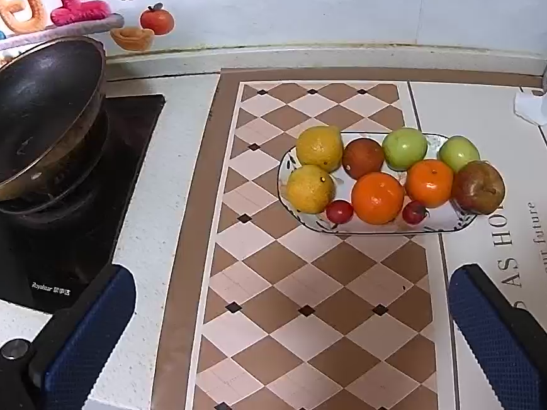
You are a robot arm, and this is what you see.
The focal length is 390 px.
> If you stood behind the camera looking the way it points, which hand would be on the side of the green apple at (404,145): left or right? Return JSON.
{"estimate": "right"}
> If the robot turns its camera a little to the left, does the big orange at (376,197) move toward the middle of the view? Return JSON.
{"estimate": "no"}
